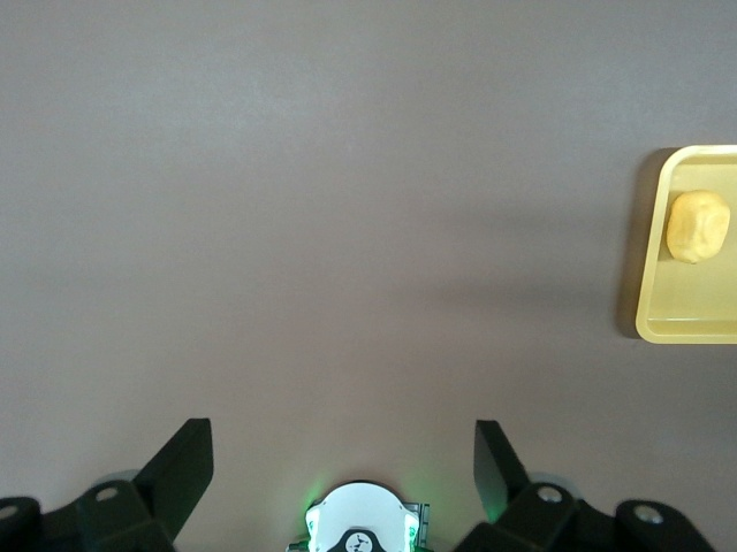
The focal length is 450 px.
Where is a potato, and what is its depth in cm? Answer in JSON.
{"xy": [699, 212], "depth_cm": 53.9}
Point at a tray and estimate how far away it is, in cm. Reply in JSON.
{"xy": [686, 305], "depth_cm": 60.8}
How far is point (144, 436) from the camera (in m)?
0.712
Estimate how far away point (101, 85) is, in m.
0.574
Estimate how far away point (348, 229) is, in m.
0.606
